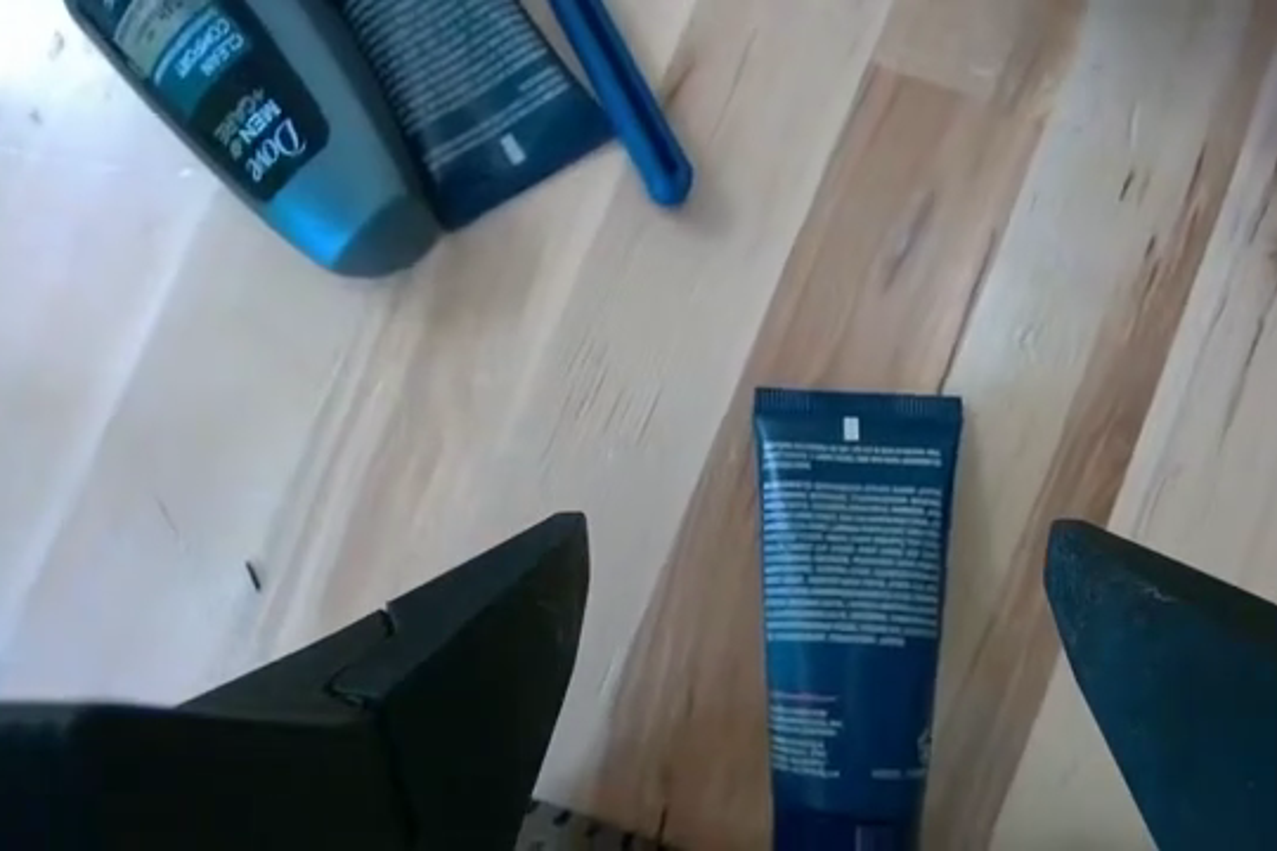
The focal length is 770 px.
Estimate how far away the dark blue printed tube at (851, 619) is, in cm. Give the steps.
Actual span ≈ 3.5 cm
Edges: (765, 619), (940, 619)
Span in pixels = 940 − 765 = 175 px
Depth = focal length × actual span / span in pixels = 770 × 3.5 / 175 = 15.4 cm
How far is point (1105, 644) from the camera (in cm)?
9.1
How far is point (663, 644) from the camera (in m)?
0.169
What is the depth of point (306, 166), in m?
0.156
